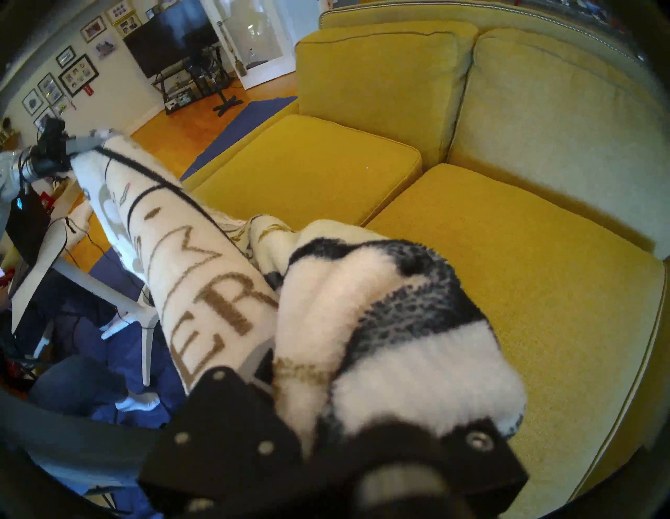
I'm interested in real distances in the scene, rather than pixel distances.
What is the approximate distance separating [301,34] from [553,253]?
145.44 inches

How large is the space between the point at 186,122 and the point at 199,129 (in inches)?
23.84

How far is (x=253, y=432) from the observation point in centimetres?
5.8

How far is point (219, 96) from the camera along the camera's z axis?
3.480 meters

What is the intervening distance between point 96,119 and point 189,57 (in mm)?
1862

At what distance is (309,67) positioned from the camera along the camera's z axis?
82.9 centimetres

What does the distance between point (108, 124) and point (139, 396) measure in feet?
15.057

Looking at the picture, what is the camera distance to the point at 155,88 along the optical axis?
3.662 meters

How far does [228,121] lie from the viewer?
2.821 metres

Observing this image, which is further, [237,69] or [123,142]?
[237,69]

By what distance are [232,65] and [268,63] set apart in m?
0.489

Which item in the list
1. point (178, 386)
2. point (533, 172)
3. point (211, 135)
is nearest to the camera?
point (533, 172)

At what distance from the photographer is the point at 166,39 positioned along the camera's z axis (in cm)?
295.4

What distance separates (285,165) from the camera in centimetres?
71.5

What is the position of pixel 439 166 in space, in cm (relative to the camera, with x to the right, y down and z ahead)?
(26.4, -21.8, 59.6)

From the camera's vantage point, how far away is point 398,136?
70.5 cm

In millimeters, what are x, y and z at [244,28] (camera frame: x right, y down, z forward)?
(-1111, -2943, 2783)

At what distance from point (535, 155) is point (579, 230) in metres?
0.192

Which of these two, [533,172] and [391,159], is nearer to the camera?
[533,172]

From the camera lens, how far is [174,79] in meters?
3.676

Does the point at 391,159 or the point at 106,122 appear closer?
the point at 391,159

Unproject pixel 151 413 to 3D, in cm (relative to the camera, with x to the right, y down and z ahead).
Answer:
(-90.0, 79.3, 109.9)

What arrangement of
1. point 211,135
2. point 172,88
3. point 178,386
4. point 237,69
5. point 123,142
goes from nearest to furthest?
point 123,142, point 178,386, point 211,135, point 237,69, point 172,88
